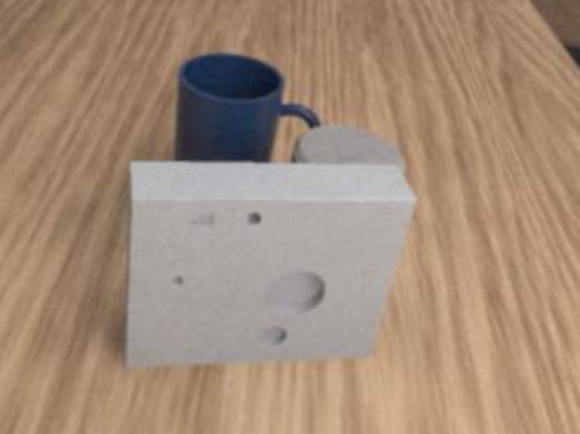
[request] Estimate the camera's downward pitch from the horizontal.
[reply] About 37 deg.
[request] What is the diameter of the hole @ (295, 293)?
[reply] About 3.6 cm.
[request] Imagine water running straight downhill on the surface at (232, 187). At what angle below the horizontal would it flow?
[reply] About 0 deg.
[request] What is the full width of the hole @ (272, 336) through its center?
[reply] About 1.8 cm.
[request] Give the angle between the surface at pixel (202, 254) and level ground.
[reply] About 90 deg.
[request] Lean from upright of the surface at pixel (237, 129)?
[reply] About 1 deg.
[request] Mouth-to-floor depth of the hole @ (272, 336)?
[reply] About 0.5 cm.
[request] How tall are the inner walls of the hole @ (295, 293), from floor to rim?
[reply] About 0.8 cm.
